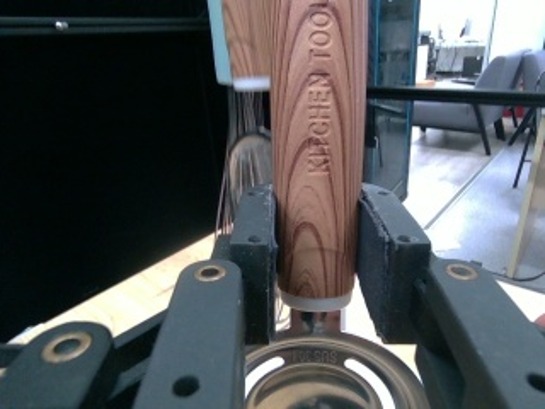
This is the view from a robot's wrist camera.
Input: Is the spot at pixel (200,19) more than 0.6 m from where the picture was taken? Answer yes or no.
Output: yes
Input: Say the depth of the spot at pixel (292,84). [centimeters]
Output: 8.5 cm
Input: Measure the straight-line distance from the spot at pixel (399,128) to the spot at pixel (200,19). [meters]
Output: 1.202 m
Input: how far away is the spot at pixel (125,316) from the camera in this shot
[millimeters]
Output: 480 mm
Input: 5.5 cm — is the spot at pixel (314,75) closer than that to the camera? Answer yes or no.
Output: no
